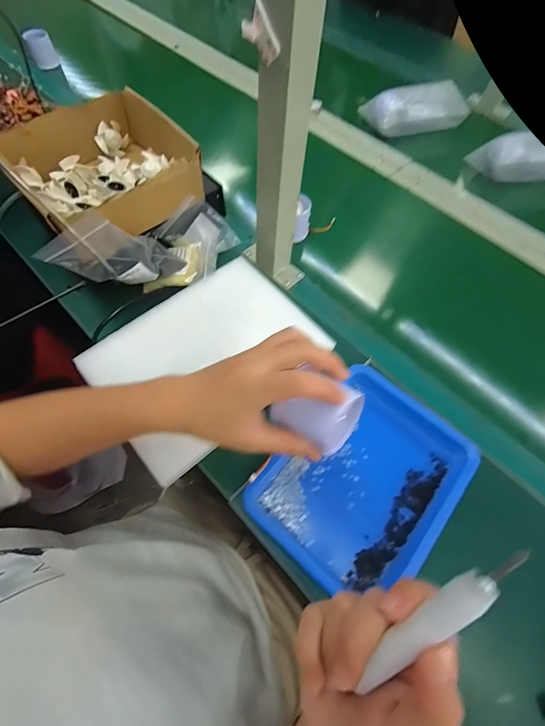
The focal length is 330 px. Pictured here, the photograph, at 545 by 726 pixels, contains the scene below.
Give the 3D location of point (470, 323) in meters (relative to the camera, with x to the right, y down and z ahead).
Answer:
(0.444, -0.088, 0.751)

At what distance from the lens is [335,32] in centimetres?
106.1

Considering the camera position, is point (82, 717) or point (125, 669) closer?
point (82, 717)

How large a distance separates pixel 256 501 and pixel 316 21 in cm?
43.6

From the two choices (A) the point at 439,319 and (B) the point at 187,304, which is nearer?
(B) the point at 187,304

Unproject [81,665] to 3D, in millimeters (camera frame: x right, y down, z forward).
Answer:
(-107, 170, 188)

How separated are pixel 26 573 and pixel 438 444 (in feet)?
1.303

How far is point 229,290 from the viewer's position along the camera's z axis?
0.466 metres

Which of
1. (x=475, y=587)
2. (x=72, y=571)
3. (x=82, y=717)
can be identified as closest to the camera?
(x=475, y=587)

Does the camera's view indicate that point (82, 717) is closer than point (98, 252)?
Yes

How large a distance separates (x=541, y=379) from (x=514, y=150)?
43.3 centimetres

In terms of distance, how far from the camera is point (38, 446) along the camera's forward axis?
302mm

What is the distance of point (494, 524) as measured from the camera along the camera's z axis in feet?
1.316

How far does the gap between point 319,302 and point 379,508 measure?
281 mm

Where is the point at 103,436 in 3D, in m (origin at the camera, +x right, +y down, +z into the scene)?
(-0.150, 0.065, 0.296)

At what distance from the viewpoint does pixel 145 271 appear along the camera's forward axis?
424mm

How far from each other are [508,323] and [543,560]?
498 mm

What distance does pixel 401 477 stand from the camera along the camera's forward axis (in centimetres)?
37.6

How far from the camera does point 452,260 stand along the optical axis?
2.444 feet

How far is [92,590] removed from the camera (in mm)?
237

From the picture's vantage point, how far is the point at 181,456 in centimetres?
35.2

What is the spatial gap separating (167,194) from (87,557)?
1.340 feet

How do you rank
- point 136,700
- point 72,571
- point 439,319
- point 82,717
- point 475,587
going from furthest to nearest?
1. point 439,319
2. point 72,571
3. point 136,700
4. point 82,717
5. point 475,587
